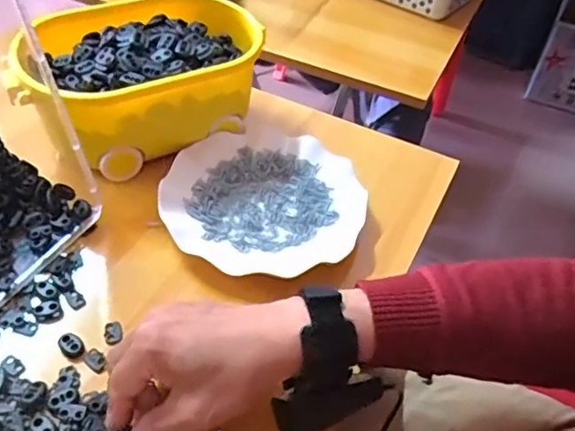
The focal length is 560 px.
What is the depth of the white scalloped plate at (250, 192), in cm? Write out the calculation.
Edge pixels: (156, 199), (369, 199)
Physical size ≈ 19.6 cm
Apparent size = 369 − 156 = 213 px
Distance from the camera = focal length × physical size / apparent size = 560 × 19.6 / 213 = 51.5 cm
